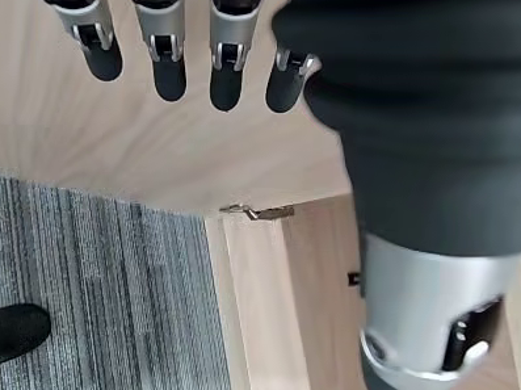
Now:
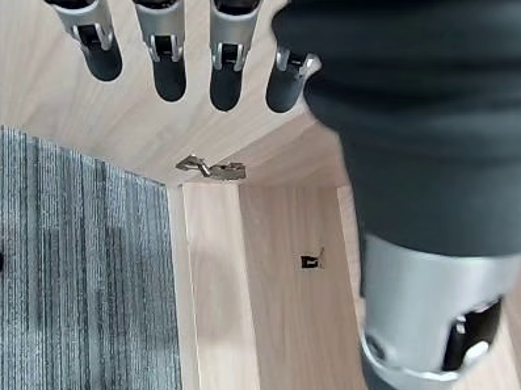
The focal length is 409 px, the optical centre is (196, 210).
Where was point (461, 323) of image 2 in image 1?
on the gripper
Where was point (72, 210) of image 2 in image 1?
[112, 255]
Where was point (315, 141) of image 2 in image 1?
hidden
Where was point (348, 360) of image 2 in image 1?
hidden
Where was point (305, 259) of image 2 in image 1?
[351, 276]
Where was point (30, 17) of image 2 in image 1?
[77, 120]
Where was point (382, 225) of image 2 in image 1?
on the gripper
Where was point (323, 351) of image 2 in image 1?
hidden
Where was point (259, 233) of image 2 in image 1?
[303, 257]
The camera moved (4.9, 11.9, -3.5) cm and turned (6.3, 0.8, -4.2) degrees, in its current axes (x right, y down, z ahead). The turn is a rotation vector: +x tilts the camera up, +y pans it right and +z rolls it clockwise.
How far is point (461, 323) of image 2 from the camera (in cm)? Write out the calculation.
Match in image 1: it moves with the camera, so can't triangulate
Depth by eye ≈ 7.0 cm
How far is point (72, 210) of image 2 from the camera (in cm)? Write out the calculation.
Match in image 1: (112, 255)
Lens distortion: small
Corrected for the turn = (112, 255) rotated by (-6.3, -0.8, 4.2) degrees = (100, 295)
Disparity in y = 295 − 210 = 85 px
Pixels from centre = 295 − 210 = 85 px
Depth = (focal length × move down − pixels from centre × move ahead) / disparity = (409 × 11.9 − 85 × (-3.5)) / 85 = (4867.1 − (-297.5)) / 85 = 5164.6 / 85 = 60.8 cm
